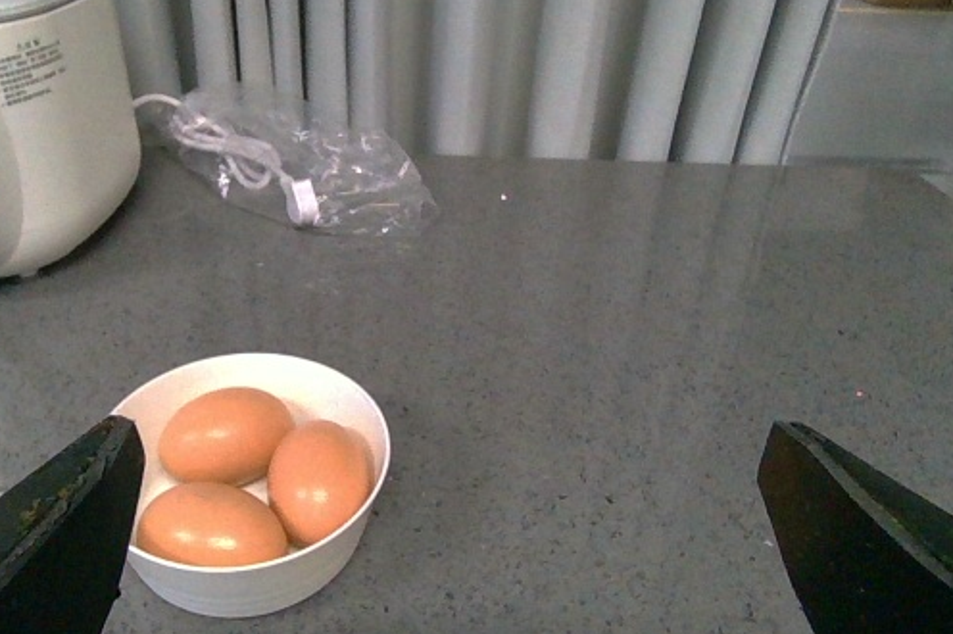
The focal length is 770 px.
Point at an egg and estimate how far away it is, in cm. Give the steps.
Pixel: (223, 435)
Endpoints: (163, 430), (280, 439)
Span in the image = sqrt((280 - 163)^2 + (439 - 430)^2) = 117 px
Real span ≈ 5.1 cm
Depth = focal length * real span / span in the image = 770 * 5.1 / 117 = 33.6 cm
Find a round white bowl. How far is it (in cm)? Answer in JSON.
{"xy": [308, 387], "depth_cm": 35.3}
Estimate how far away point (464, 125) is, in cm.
69.9
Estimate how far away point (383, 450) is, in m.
0.31
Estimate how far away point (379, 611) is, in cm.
29.5
